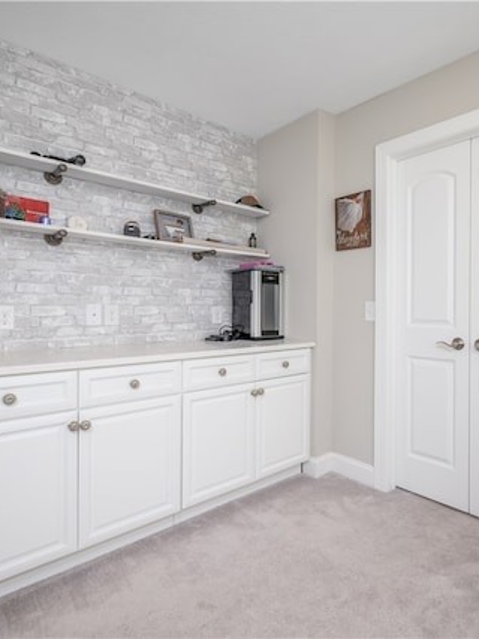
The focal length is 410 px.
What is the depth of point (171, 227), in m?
2.63
